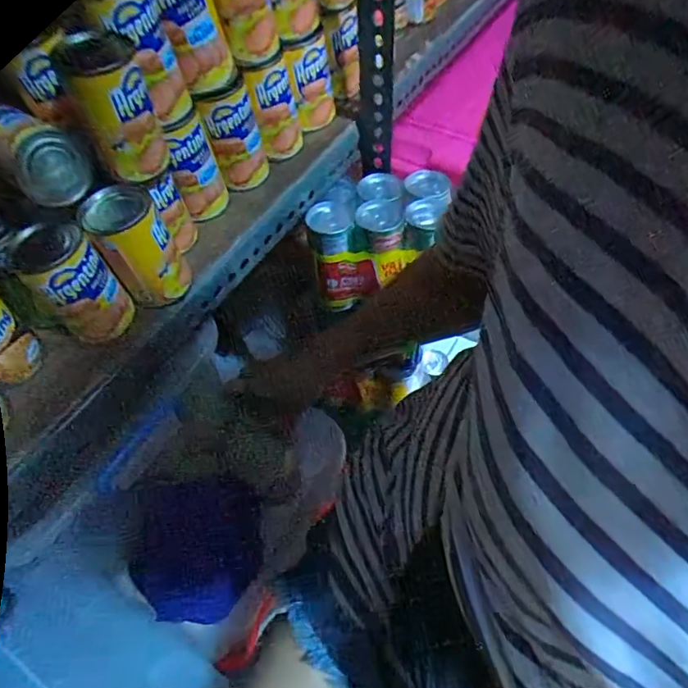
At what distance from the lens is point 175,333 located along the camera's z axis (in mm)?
536

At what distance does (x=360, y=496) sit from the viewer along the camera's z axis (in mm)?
395

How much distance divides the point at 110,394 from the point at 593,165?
52.9 centimetres

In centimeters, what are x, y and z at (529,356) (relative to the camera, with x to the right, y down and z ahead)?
(6.2, 0.4, 16.3)

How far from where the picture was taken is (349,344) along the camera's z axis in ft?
2.02

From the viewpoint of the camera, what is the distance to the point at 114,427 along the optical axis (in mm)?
546

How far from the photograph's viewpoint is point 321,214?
0.51 metres

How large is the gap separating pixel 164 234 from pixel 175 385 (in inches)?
9.45

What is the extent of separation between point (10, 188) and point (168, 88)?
13.8 cm

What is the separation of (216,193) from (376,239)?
0.547 ft

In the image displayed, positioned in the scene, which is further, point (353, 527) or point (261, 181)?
point (261, 181)

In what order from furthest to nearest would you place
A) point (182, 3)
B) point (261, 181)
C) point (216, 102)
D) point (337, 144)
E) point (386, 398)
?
point (386, 398), point (337, 144), point (261, 181), point (216, 102), point (182, 3)

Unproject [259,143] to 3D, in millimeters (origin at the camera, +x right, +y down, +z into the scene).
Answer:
(-81, -192, 465)

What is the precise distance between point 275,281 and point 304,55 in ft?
0.73

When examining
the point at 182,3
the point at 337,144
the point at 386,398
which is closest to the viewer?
the point at 182,3

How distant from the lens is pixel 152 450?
0.57 m

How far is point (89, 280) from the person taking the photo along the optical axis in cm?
35.3

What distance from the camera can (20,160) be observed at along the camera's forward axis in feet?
1.10

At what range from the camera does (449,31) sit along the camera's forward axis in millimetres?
637

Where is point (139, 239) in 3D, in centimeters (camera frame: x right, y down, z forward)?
(-14.9, -7.6, 35.4)

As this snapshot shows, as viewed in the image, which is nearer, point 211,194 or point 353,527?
point 353,527

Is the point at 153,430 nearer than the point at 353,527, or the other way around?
the point at 353,527

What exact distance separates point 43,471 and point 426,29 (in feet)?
2.37
